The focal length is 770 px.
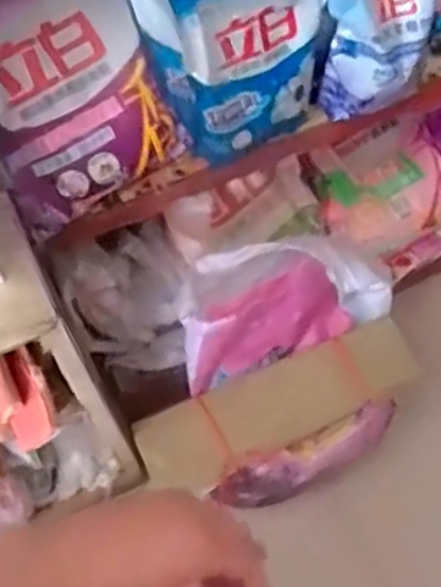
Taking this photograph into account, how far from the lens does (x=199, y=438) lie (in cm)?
120.7

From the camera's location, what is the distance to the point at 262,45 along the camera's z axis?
86.7 cm

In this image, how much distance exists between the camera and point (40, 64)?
89.6cm

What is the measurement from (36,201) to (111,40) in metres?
0.211

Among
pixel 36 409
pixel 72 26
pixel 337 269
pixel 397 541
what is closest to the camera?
pixel 72 26

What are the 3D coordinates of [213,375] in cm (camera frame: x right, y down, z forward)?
(-1.0, 12.8, 122.9)

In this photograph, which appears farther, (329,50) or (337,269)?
(337,269)

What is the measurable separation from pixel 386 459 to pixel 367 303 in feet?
1.349

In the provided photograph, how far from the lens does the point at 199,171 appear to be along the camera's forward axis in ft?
3.202

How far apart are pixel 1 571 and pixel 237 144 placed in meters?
0.669

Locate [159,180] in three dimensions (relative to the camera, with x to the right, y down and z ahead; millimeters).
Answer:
(-76, -144, 972)

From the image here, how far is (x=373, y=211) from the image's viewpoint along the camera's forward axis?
126.9 centimetres

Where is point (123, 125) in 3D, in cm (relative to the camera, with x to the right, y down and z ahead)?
(-11.5, -20.4, 92.7)

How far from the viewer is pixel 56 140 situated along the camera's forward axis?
0.914 metres

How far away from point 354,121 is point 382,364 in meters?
0.431

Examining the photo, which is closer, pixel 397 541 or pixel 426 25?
pixel 426 25

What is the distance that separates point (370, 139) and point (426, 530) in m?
0.761

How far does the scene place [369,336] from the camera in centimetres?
126.4

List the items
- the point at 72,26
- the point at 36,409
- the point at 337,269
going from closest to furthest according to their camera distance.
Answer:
the point at 72,26 < the point at 36,409 < the point at 337,269

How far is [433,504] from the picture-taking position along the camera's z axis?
4.927 feet

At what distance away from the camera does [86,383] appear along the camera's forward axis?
1.038 metres

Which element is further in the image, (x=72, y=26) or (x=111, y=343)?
(x=111, y=343)

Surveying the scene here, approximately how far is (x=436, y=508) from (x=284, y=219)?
68.2 centimetres
